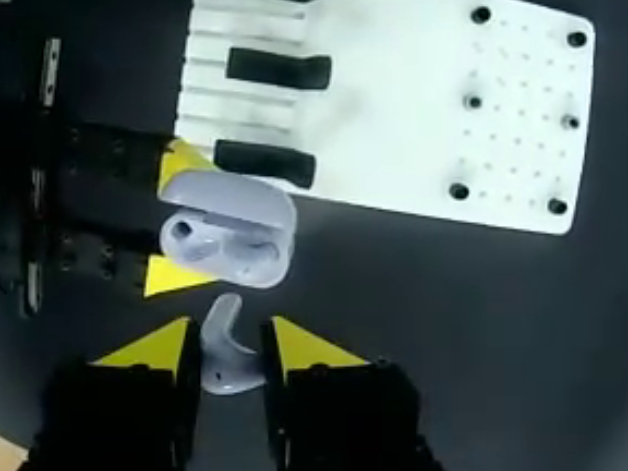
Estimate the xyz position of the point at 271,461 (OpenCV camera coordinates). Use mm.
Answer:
(-31, 203, 375)

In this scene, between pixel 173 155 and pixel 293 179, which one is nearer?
pixel 173 155

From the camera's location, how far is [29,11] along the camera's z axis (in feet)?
0.94

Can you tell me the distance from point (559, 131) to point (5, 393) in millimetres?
546

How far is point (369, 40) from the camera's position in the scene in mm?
283

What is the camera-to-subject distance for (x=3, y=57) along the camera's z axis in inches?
11.69

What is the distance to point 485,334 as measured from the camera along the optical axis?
33.9 centimetres

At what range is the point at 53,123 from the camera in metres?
0.16

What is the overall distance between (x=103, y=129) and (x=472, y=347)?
0.991ft

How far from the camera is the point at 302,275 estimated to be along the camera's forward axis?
331 mm

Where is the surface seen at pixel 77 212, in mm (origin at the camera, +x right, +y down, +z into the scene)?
(-182, -13, 325)

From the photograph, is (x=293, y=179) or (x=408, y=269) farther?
(x=408, y=269)

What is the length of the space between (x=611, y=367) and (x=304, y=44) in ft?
1.25

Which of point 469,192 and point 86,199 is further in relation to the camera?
point 86,199

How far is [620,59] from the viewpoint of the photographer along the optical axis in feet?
0.93

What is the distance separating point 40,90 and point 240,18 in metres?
0.16

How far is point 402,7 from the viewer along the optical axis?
10.91 inches

